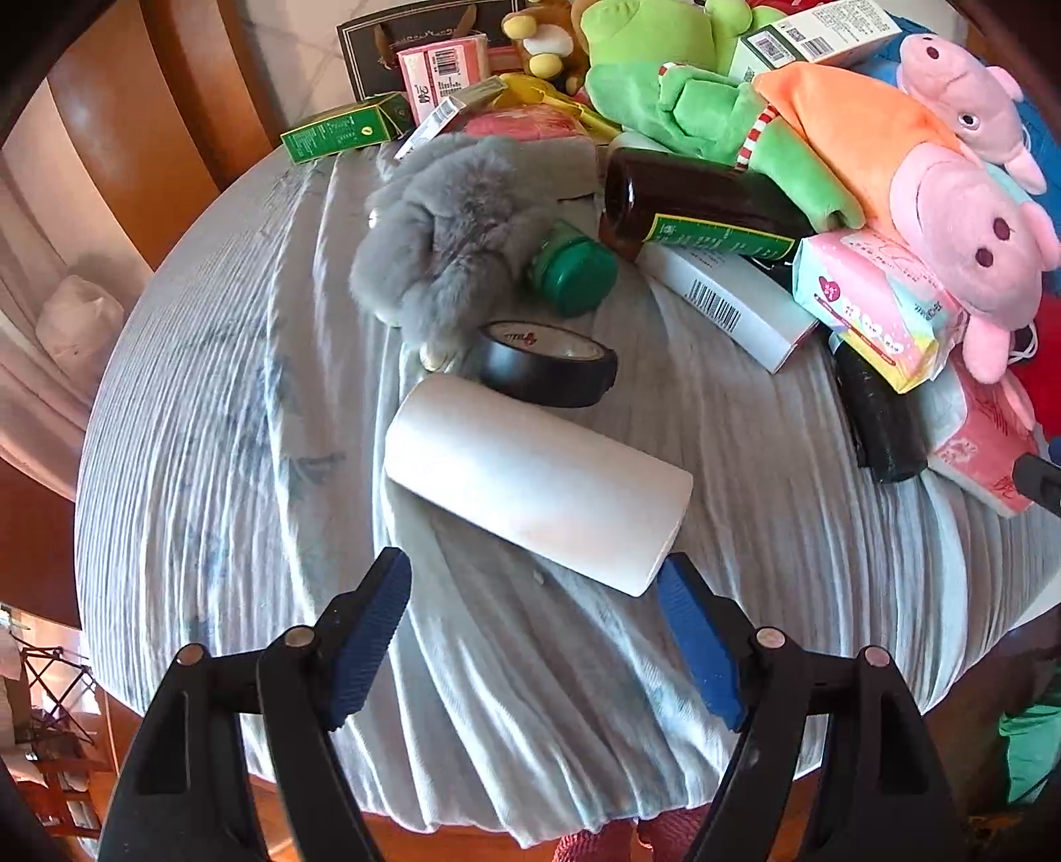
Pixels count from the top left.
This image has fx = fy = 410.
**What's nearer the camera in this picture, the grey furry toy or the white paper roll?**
The white paper roll.

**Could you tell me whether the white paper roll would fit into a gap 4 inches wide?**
Yes.

